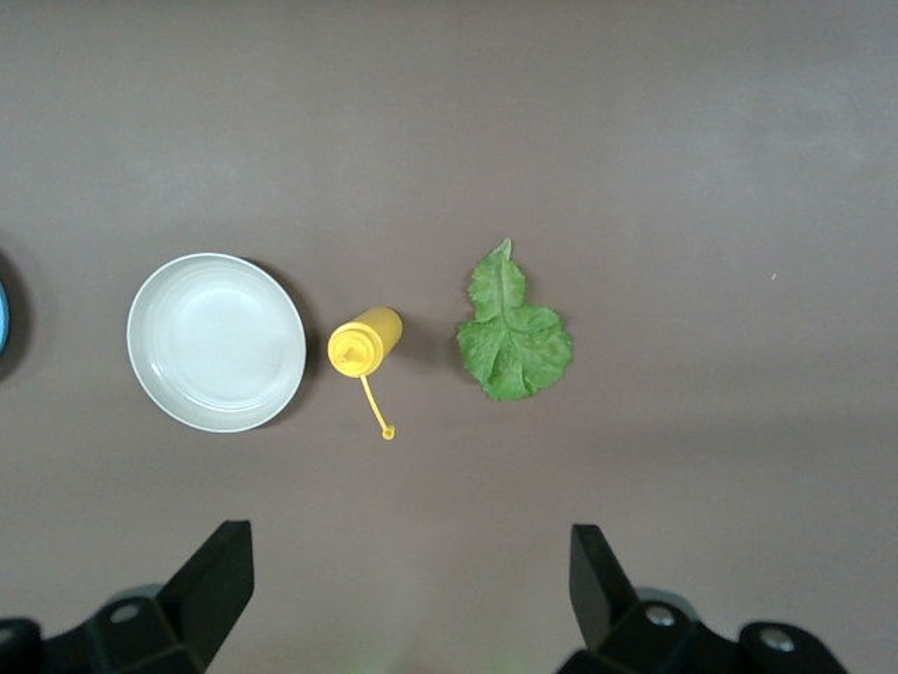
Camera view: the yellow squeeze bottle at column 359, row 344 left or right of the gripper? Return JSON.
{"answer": "left"}
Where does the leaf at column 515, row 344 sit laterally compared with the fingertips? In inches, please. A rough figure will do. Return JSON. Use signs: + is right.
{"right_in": 3}
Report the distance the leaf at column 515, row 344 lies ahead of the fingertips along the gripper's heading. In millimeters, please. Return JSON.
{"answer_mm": 415}
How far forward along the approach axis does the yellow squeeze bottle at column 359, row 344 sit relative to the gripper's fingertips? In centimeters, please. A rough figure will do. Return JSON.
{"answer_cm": 29}
